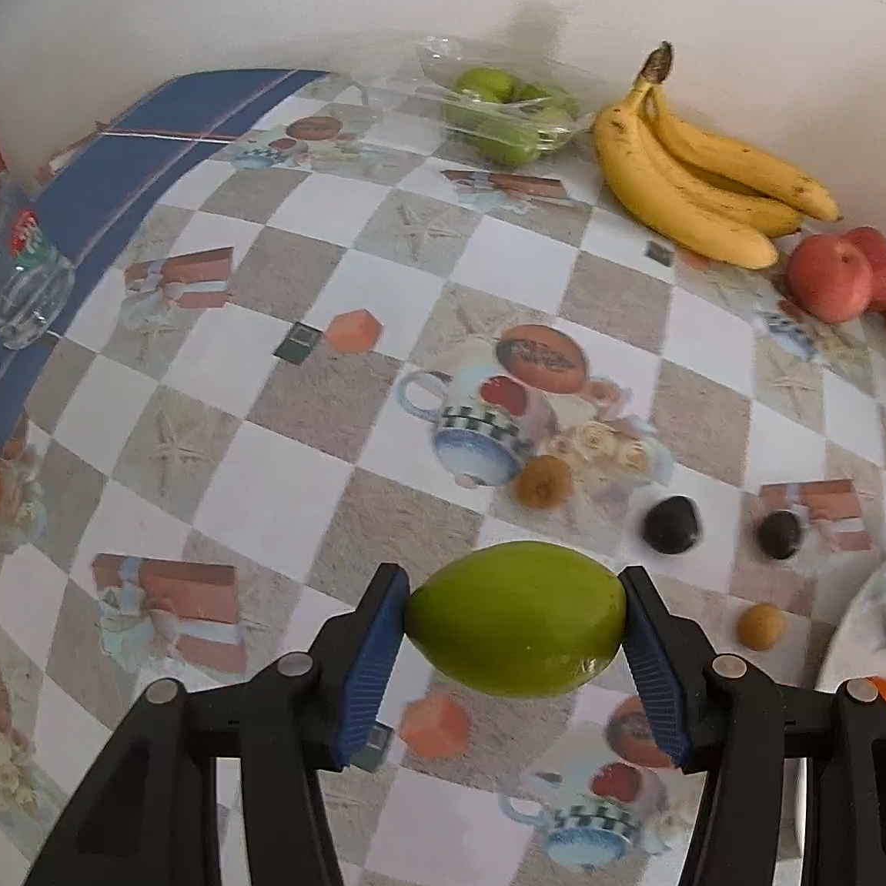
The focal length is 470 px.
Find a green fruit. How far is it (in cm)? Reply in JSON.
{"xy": [521, 620], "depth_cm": 9.1}
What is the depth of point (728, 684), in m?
0.065
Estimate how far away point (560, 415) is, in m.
0.246
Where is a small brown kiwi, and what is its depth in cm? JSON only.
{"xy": [543, 485], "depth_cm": 21.0}
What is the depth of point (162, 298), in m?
0.234
